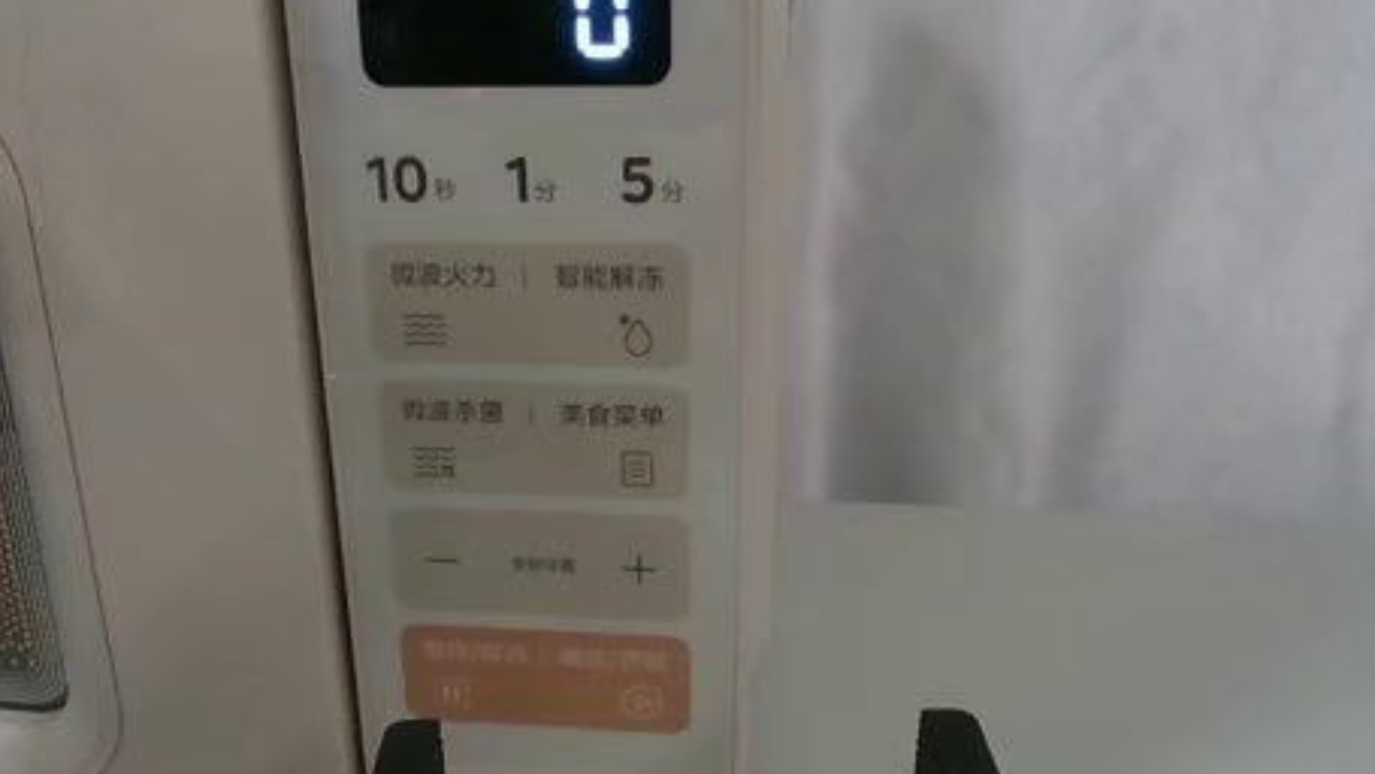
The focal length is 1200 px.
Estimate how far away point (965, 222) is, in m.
0.556
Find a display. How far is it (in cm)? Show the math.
Position in the image: (454, 13)
Endpoints: (361, 12), (669, 12)
Size in pixels = 669 - 361 = 308 px
Physical size ≈ 5.2 cm
Depth = focal length * physical size / size in pixels = 1200 * 5.2 / 308 = 20.3 cm
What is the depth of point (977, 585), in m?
0.442
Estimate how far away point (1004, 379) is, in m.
0.577
